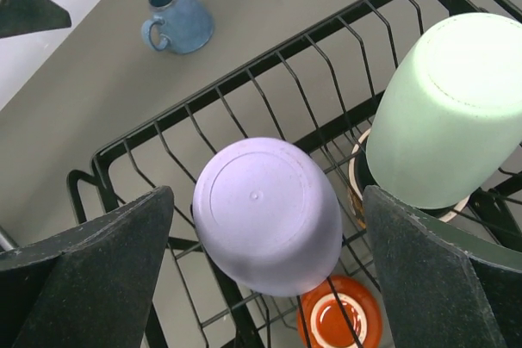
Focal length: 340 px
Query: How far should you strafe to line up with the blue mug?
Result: To be in line with the blue mug, the fingertips should slide 133 millimeters to the left.
